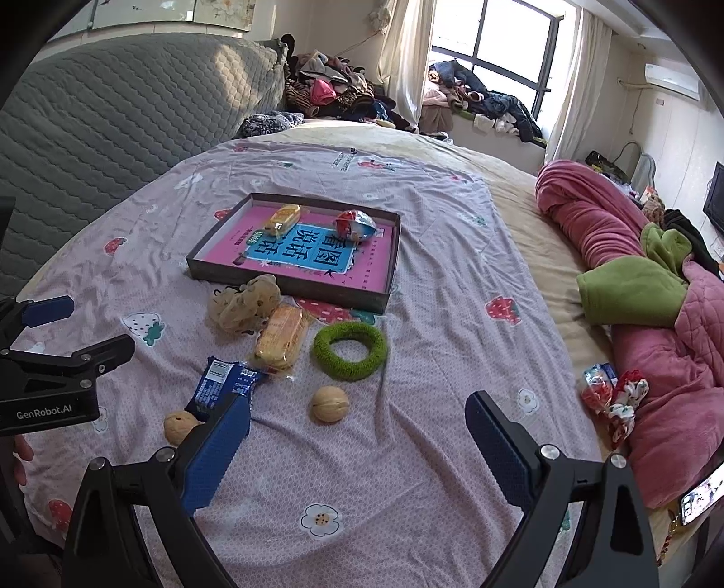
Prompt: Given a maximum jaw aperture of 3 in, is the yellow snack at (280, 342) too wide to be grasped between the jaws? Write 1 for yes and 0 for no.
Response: 0

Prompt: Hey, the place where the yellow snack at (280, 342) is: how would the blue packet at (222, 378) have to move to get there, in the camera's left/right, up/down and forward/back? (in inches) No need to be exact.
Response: right 2 in, then up 1 in, then forward 1 in

